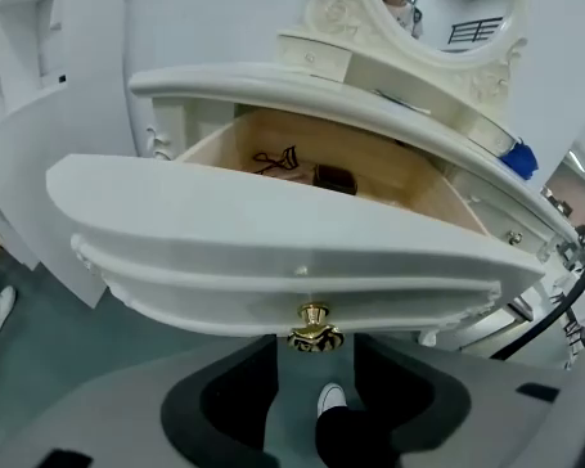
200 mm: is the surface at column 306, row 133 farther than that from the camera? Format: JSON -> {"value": true}
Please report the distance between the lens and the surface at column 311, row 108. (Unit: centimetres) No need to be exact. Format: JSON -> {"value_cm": 19}
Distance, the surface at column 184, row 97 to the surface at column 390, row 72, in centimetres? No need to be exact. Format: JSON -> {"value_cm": 46}
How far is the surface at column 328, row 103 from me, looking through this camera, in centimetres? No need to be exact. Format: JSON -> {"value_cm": 18}
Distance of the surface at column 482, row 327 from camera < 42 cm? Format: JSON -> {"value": false}
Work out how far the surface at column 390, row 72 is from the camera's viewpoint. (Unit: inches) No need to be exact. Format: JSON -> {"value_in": 14}
